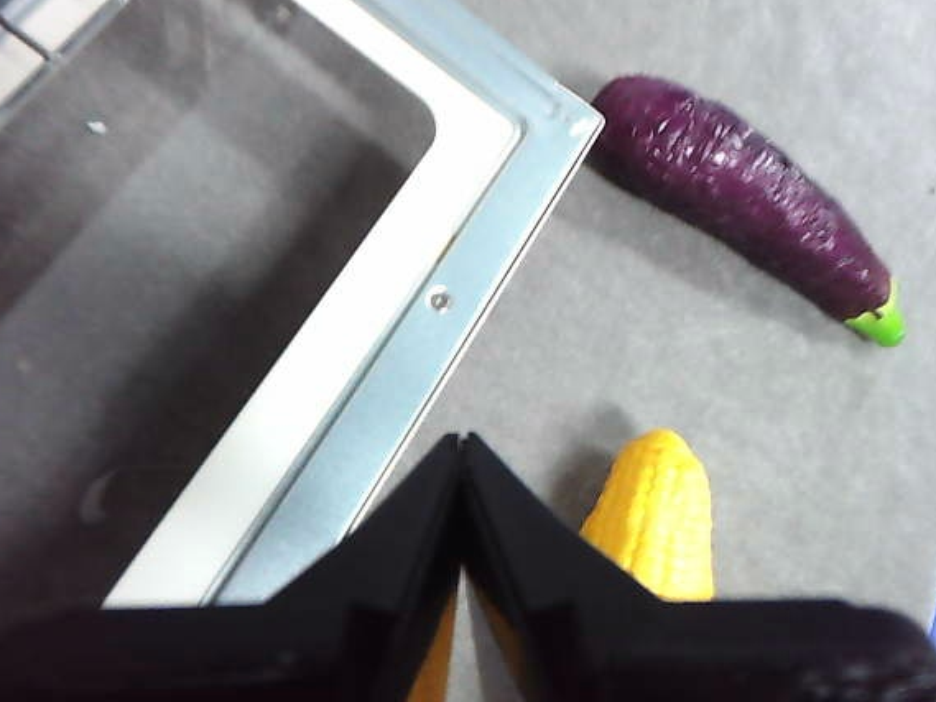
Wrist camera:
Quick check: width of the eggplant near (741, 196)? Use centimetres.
4.1 cm
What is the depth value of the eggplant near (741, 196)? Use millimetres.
285 mm
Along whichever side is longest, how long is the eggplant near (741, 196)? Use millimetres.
147 mm
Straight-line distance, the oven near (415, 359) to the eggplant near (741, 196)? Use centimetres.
15.4 cm
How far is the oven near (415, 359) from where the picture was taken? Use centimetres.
20.7 cm
